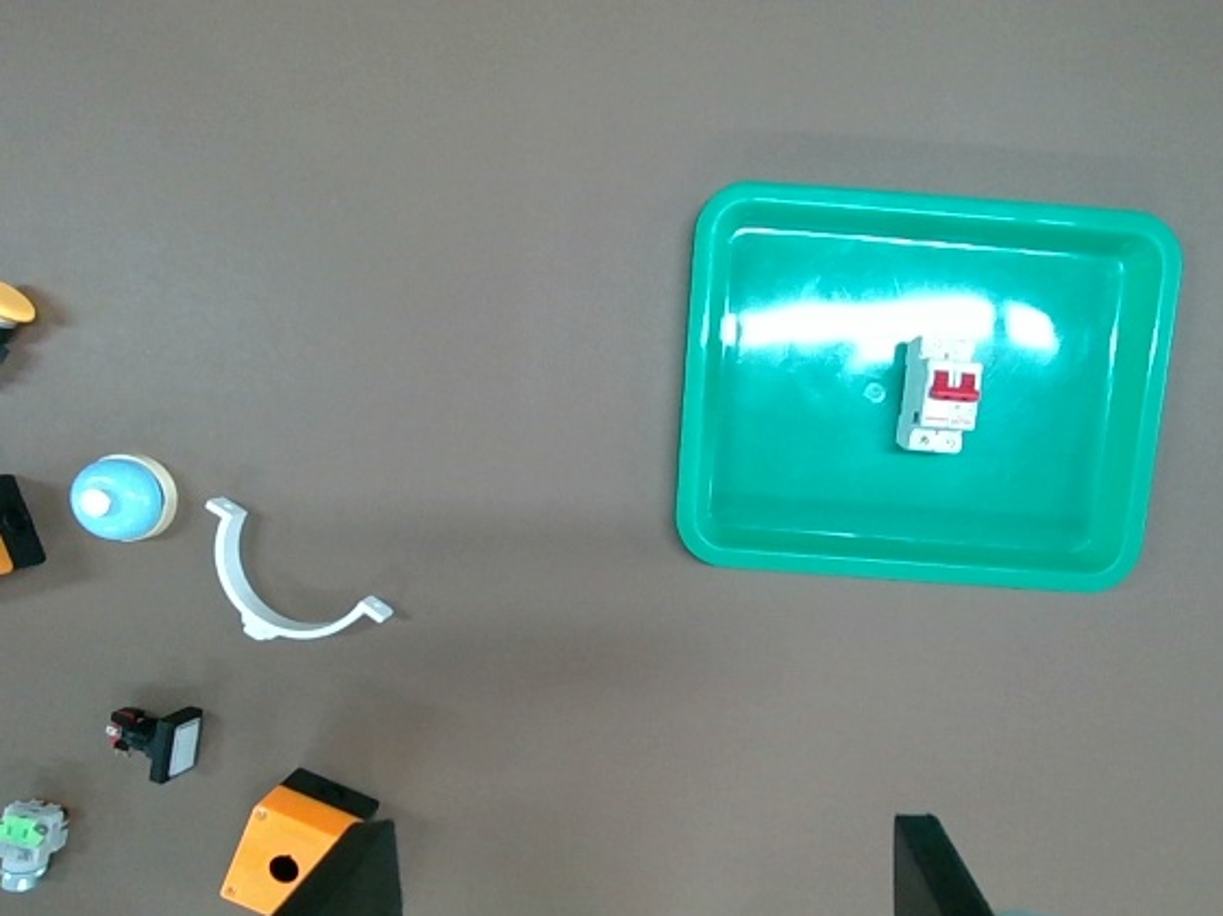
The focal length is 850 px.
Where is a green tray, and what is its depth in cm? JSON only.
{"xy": [814, 281], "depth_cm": 59.8}
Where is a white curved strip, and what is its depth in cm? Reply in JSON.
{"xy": [264, 621], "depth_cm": 62.1}
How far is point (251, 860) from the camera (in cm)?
60.6
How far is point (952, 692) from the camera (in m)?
0.640
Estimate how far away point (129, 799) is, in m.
0.662
